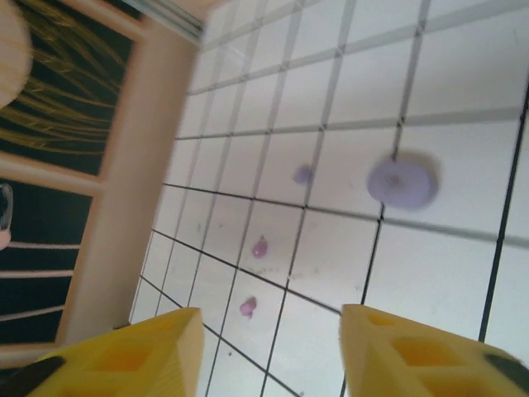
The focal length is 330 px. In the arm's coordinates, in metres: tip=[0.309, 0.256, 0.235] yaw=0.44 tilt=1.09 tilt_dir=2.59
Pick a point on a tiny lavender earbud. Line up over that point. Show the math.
Tiny lavender earbud: at (259, 250)
Going straight down, the gripper lands at: (493, 322)
Error right in the image ≈ -0.241 m
Error up in the image ≈ 0.097 m
Image right, in the arm's axes = (cos(yaw), sin(yaw)) = (cos(0.44), sin(0.44)) = (0.905, 0.426)
Image up, in the arm's axes = (-sin(yaw), cos(yaw)) = (-0.426, 0.905)
Move = error right × image right + error up × image up = -0.241 × (0.905, 0.426) + 0.097 × (-0.426, 0.905) = (-0.259, -0.015) m
Goal = tip + move = (0.309, 0.256) + (-0.259, -0.015) = (0.050, 0.241) m
Length of the move = √((-0.259)² + (-0.015)²) = 0.259 m
Lined up before the move (within 0.02 m)? 0.259 ≥ 0.02, so no
